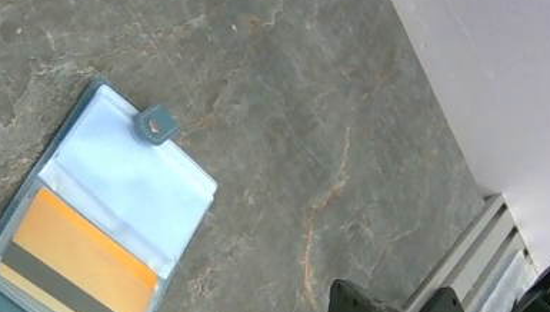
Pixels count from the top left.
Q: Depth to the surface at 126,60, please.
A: About 39.0 cm
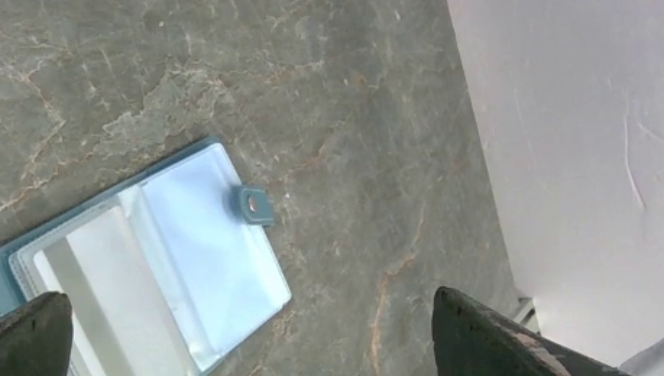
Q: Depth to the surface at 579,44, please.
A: About 70.1 cm
